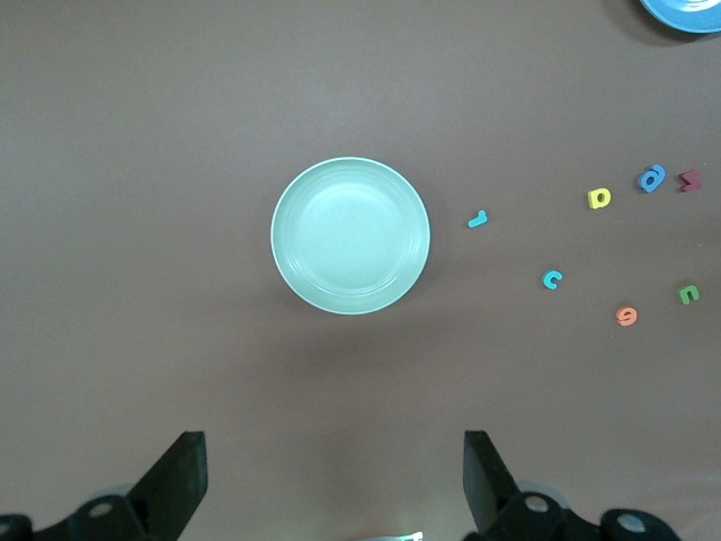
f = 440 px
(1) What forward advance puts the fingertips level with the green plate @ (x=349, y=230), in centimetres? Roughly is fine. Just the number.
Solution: 40
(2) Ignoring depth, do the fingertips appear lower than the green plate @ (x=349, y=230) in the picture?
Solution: yes
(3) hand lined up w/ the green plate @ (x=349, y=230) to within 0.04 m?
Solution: no
